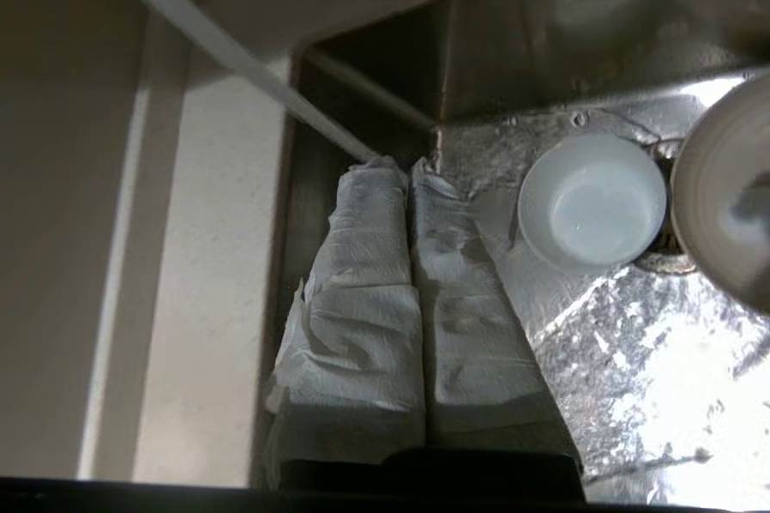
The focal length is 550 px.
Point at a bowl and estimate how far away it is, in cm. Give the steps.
Location: (592, 201)
Edge pixels: (586, 133), (597, 270)
Size in pixels = √((597 - 586)² + (270 - 133)²) = 137 px
Physical size ≈ 11.4 cm
Depth = focal length × physical size / size in pixels = 550 × 11.4 / 137 = 45.8 cm
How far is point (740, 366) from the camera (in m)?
0.387
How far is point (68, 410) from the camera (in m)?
0.468
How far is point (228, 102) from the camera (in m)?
0.508
